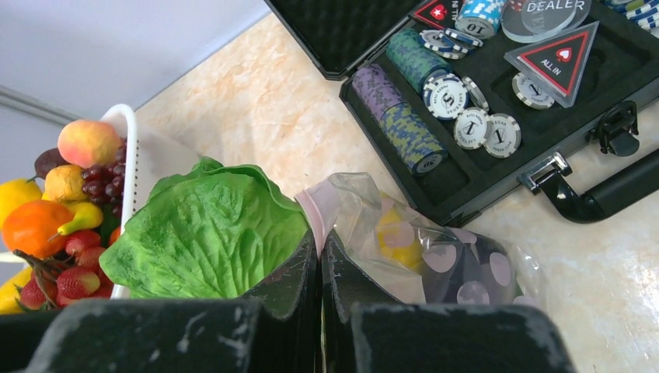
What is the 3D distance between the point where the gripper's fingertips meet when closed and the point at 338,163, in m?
0.297

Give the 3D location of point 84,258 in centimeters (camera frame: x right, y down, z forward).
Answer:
(-31.4, 8.9, 42.5)

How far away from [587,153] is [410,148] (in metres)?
0.154

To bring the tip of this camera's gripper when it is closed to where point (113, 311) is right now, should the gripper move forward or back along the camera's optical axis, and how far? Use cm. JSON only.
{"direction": "back", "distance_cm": 11.7}

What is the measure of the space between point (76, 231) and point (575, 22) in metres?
0.610

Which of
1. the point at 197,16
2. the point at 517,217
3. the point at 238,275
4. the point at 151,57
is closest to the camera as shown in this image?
the point at 238,275

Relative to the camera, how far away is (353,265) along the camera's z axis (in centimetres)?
10.2

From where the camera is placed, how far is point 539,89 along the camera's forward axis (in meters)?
0.291

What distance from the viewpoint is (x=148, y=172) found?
0.464 m

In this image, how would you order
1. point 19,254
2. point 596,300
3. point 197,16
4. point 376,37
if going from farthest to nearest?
point 197,16, point 19,254, point 376,37, point 596,300

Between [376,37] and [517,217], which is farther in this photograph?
[376,37]

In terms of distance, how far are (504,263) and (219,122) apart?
20.09 inches

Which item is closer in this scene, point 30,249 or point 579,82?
point 579,82

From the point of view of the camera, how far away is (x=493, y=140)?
0.994 ft

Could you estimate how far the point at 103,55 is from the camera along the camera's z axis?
0.675 meters

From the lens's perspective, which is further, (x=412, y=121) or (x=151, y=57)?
(x=151, y=57)

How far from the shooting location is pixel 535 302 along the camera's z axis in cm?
28.9

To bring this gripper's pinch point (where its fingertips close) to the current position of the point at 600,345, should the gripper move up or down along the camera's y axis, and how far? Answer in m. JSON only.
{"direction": "down", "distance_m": 0.102}

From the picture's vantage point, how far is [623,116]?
247 millimetres

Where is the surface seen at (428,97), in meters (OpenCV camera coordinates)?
(0.095, -0.088, 0.323)

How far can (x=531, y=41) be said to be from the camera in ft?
0.951

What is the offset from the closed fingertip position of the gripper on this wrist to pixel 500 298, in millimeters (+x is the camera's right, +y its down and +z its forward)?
(133, 63, 103)

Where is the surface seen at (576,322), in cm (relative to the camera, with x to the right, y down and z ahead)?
(20.2, 10.9, 27.2)

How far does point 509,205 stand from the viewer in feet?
1.051

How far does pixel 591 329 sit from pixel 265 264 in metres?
0.279

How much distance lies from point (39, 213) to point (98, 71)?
411 mm

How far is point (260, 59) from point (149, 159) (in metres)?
0.258
